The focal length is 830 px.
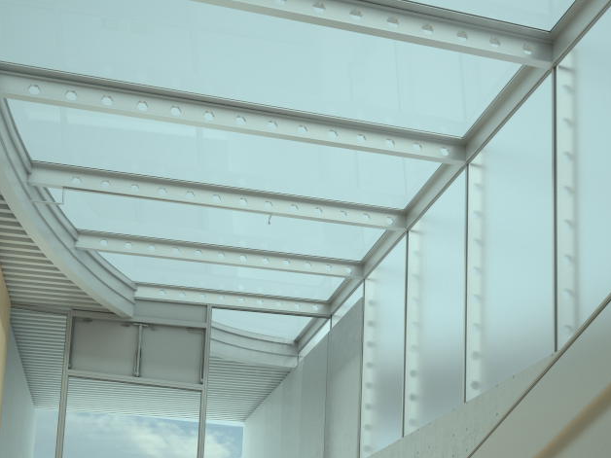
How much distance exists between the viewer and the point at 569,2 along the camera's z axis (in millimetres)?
7290

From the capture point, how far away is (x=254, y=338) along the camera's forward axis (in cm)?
1318

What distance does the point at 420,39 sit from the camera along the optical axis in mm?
7343

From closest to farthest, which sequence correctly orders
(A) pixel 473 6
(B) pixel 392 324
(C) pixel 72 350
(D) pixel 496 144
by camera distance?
(A) pixel 473 6
(D) pixel 496 144
(B) pixel 392 324
(C) pixel 72 350

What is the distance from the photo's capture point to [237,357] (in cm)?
1298

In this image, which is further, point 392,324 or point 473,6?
point 392,324

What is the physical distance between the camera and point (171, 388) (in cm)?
1252

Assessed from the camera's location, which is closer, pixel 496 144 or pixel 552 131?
pixel 552 131

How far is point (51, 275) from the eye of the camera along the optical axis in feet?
37.5

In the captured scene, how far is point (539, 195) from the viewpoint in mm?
7386

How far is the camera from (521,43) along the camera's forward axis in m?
7.63

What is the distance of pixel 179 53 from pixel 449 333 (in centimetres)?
359

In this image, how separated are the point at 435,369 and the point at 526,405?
5.35 meters

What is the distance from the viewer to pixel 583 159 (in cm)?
679

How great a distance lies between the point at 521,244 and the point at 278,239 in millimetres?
4569

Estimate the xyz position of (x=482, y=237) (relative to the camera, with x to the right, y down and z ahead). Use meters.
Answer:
(1.73, 0.07, 8.39)

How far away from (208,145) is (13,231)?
265 cm

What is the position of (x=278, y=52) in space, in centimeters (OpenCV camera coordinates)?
(-21, -142, 793)

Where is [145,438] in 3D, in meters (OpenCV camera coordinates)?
(-2.39, 2.97, 12.09)

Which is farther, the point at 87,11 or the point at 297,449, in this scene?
the point at 297,449

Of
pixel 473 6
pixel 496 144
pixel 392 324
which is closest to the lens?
pixel 473 6

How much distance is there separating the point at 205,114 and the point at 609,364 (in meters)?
6.29

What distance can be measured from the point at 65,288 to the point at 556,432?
9543mm
